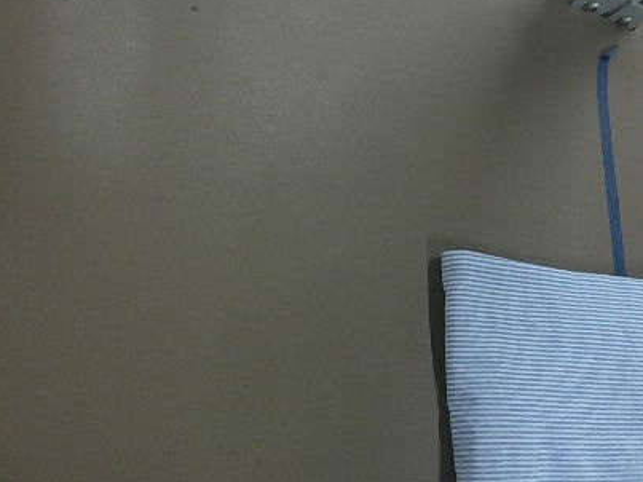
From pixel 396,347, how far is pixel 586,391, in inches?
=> 4.8
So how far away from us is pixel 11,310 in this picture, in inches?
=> 11.1
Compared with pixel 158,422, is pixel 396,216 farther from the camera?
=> Yes
